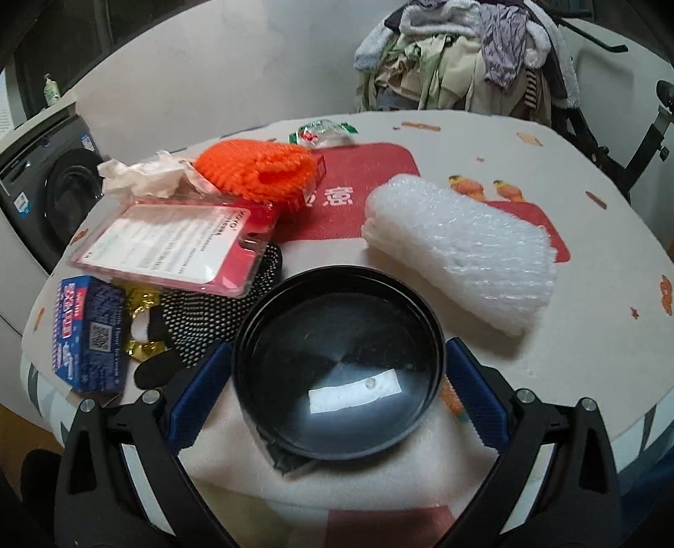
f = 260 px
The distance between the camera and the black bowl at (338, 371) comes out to 12 centimeters.
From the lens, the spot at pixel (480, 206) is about 13 centimeters away.
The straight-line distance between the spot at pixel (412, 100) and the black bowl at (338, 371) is 75 centimeters.
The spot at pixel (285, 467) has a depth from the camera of 9 centimeters.
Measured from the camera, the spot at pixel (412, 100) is 60 centimeters away.
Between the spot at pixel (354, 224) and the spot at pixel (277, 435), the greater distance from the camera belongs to the spot at pixel (354, 224).
